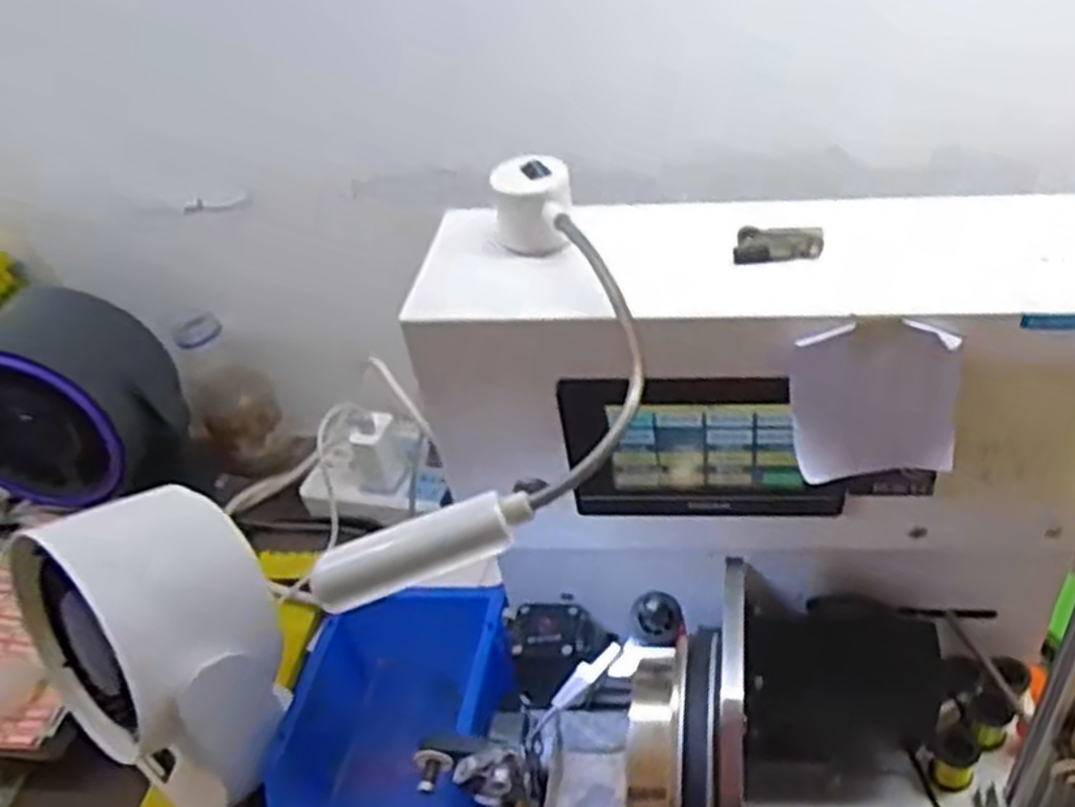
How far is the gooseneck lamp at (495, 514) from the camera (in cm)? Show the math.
Opposite edges: (551, 157), (340, 612)
Real span ≈ 21.1 cm
Span in pixels = √((551 − 340)² + (612 − 157)²) = 502 px
Focal length ≈ 920 px
Distance = focal length × real span ÷ span in pixels = 920 × 21.1 ÷ 502 = 38.7 cm
